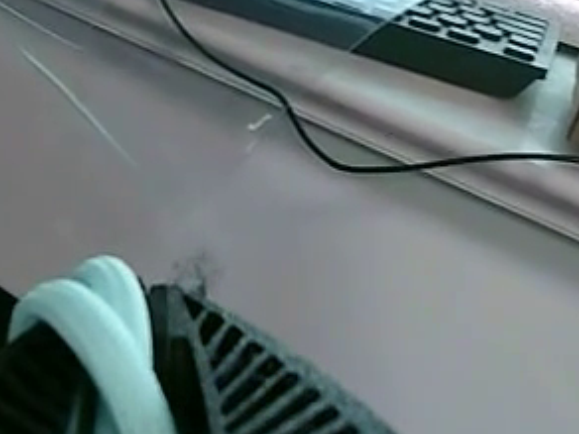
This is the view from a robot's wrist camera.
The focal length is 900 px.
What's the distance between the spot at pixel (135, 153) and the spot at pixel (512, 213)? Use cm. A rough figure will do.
21 centimetres

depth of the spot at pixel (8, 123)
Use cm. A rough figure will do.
56 centimetres

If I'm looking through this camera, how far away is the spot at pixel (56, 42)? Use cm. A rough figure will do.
51 centimetres

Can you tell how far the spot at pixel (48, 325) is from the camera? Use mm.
116 millimetres

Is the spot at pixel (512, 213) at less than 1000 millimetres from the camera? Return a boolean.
true

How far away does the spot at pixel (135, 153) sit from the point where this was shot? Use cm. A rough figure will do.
52 centimetres

